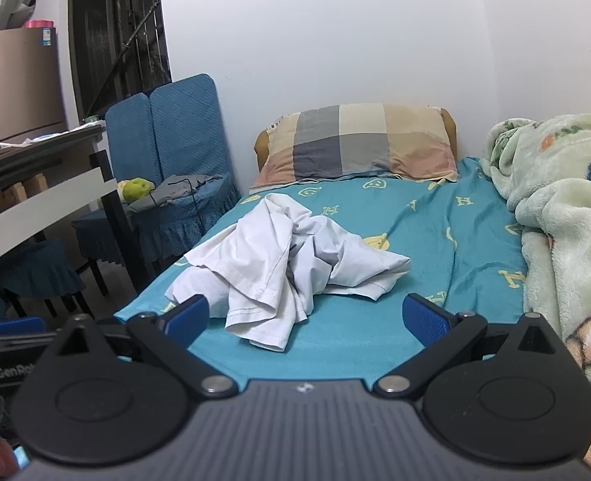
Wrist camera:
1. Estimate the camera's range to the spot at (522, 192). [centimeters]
40.5 cm
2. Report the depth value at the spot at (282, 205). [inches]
22.0 in
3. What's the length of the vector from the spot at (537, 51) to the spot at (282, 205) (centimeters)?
104.7 cm
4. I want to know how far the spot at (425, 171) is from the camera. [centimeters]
90.5 cm
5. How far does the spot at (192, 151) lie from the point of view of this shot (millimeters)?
1401 mm
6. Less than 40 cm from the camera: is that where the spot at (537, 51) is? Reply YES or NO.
NO
